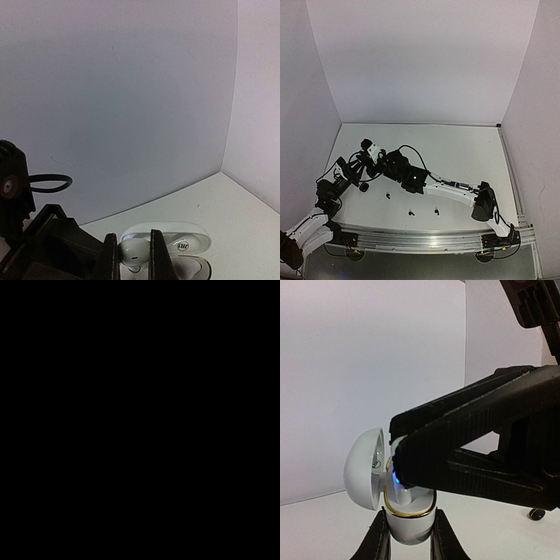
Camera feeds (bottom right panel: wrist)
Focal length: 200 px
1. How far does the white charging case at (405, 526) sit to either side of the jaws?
Left: 0.002 m
